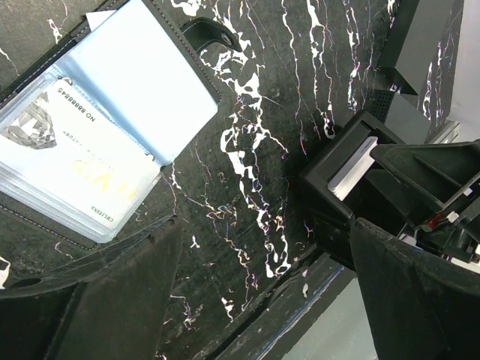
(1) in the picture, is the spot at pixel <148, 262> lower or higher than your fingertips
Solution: Lower.
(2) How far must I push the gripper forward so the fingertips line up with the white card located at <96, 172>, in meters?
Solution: 0.053 m.
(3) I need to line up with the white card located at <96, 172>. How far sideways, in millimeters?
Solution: Left: 107 mm.
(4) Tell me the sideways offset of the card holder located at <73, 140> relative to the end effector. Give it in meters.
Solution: Left: 0.113 m.
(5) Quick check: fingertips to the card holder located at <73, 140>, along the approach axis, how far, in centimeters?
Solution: 5.8 cm.
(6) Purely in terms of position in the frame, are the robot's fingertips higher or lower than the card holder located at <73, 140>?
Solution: Lower.
